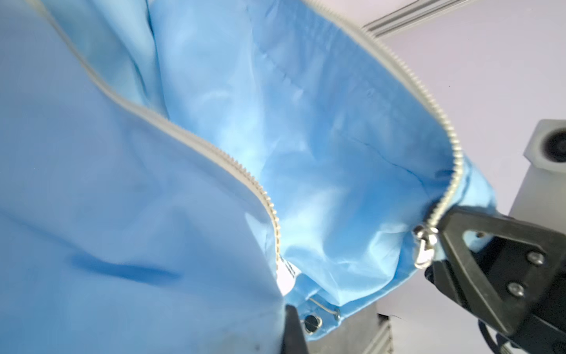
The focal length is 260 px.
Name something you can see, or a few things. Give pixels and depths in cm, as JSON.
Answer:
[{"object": "metal slider", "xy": [423, 243], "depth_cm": 15.4}]

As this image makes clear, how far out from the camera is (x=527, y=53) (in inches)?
22.03

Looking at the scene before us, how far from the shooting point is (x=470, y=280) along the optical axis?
0.470 ft

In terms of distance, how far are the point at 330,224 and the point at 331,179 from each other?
3.5 centimetres

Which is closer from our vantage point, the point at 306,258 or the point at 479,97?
the point at 306,258

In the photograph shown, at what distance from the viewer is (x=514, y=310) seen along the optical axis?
14.4 cm

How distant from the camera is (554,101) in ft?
1.78

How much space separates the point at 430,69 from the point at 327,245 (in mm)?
613

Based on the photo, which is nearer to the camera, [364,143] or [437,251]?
[437,251]

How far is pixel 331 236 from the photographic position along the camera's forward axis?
218 mm

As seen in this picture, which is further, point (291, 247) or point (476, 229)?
point (291, 247)

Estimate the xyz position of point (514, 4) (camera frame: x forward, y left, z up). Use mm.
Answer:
(563, -465, 326)

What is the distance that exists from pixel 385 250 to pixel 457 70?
0.60m

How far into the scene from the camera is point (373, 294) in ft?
0.78

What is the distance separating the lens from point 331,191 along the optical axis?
21.0 centimetres

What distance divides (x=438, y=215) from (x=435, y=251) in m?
0.02

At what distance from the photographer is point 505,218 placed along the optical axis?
152 millimetres

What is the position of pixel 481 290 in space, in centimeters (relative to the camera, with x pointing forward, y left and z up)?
(14.3, -10.0, -5.4)
